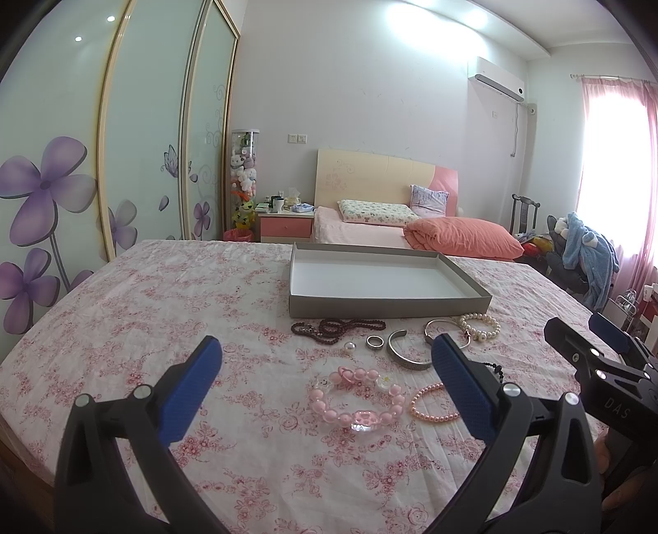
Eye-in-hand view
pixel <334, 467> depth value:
15.1 centimeters.
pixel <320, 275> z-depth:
45.0 centimeters.
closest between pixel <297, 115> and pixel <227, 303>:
Pixel <227, 303>.
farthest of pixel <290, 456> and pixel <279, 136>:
Pixel <279, 136>.
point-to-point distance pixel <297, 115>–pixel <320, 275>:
215.5 centimeters.
